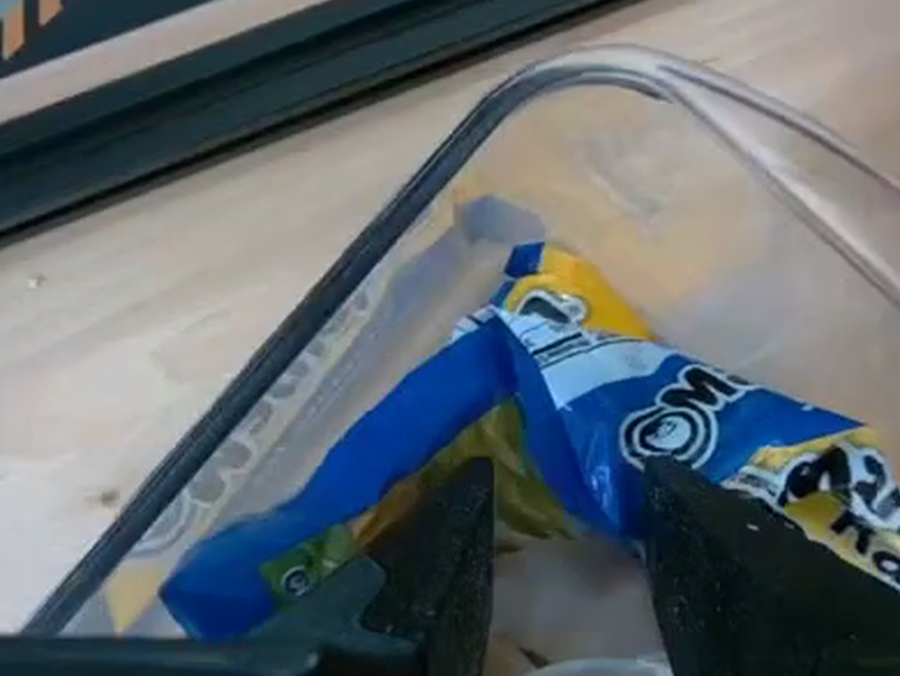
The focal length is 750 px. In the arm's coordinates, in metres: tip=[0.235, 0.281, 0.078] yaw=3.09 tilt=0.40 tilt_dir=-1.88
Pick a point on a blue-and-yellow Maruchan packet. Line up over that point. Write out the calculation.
Blue-and-yellow Maruchan packet: pixel (675, 425)
Going straight down, the gripper lands at: (564, 483)
Gap right in the image ≈ 0.017 m
Gap up in the image ≈ 0.009 m
Image right, in the arm's axes = (cos(yaw), sin(yaw)) = (cos(3.09), sin(3.09)) = (-0.999, 0.052)
Image up, in the arm's axes = (-sin(yaw), cos(yaw)) = (-0.052, -0.999)
Move = gap right · image right + gap up · image up = 0.017 · (-0.999, 0.052) + 0.009 · (-0.052, -0.999) = (-0.017, -0.008) m
New position = tip + move = (0.235, 0.281) + (-0.017, -0.008) = (0.218, 0.273) m
Length of the move = √((-0.017)² + (-0.008)²) = 0.019 m
Already lined up (within 0.02 m)? 0.019 < 0.02, so yes
